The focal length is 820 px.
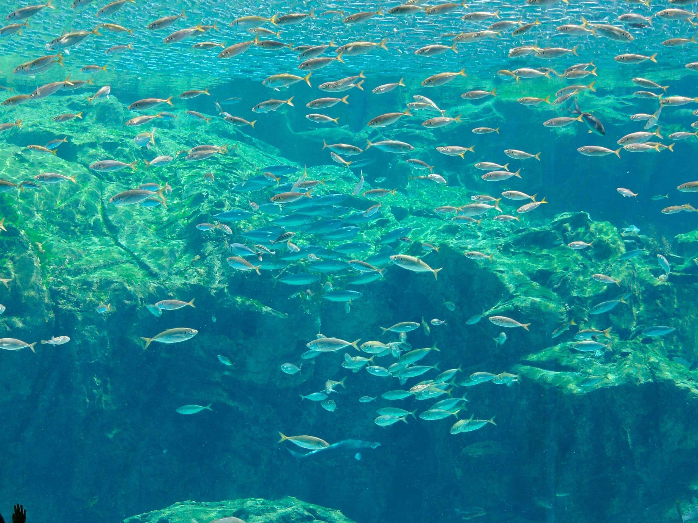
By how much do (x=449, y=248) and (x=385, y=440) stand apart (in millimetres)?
4568

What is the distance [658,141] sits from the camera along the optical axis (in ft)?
42.2

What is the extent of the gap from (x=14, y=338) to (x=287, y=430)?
6.26m

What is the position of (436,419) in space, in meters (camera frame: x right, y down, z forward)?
(1.73, 3.22, 16.52)

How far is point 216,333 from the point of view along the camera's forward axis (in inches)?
649

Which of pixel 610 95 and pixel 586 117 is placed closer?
pixel 586 117

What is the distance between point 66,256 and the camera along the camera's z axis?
16325 millimetres

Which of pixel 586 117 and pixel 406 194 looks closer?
pixel 586 117

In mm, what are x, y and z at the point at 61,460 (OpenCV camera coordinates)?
(-5970, 4126, 16328)

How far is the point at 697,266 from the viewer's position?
17.7 meters

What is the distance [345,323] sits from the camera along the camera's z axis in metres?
17.5

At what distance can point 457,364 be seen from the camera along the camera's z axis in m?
17.2

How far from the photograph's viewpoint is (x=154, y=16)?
21131 millimetres

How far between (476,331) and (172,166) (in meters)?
7.81

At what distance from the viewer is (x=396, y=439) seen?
18317mm

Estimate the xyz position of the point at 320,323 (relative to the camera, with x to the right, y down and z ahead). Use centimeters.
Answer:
(-62, 131, 1692)

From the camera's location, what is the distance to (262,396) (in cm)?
1711

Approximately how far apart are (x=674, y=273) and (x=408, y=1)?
9.39 metres

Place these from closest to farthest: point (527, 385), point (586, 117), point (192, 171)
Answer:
point (586, 117) → point (527, 385) → point (192, 171)

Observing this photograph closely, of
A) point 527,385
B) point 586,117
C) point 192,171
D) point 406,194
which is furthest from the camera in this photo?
point 406,194

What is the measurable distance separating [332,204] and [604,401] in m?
7.32

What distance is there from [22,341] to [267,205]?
27.3ft

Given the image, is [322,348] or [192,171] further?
[192,171]
